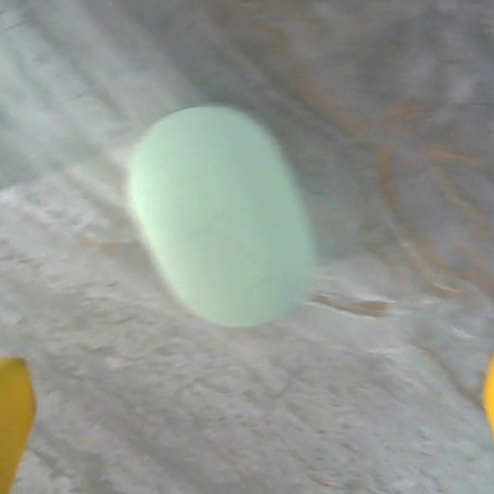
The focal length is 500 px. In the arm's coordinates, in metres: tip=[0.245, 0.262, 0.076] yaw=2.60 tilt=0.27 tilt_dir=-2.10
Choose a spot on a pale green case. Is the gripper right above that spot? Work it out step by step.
Pale green case: pixel (221, 215)
Where the gripper would land: (259, 271)
Error right in the image ≈ -0.011 m
Error up in the image ≈ 0.018 m
Image right, in the arm's axes = (cos(yaw), sin(yaw)) = (cos(2.60), sin(2.60)) = (-0.857, 0.516)
Image up, in the arm's axes = (-sin(yaw), cos(yaw)) = (-0.516, -0.857)
Move = error right × image right + error up × image up = -0.011 × (-0.857, 0.516) + 0.018 × (-0.516, -0.857) = (0.000, -0.021) m
Target = tip + move = (0.245, 0.262) + (0.000, -0.021) = (0.245, 0.241) m
Length of the move = √(0.000² + (-0.021)²) = 0.021 m
Lined up (within 0.02 m)? 0.021 ≥ 0.02, so no
